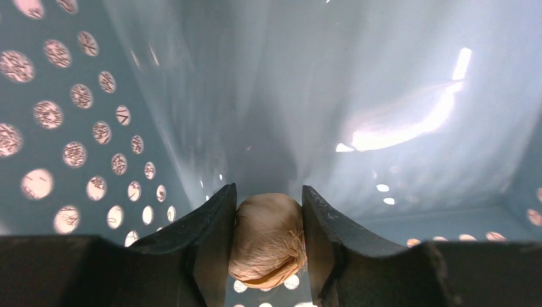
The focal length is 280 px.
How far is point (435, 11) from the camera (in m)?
0.111
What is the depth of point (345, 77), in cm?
12.7
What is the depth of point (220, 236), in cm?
9.5
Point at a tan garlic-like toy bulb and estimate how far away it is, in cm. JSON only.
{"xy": [268, 257], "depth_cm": 12.1}
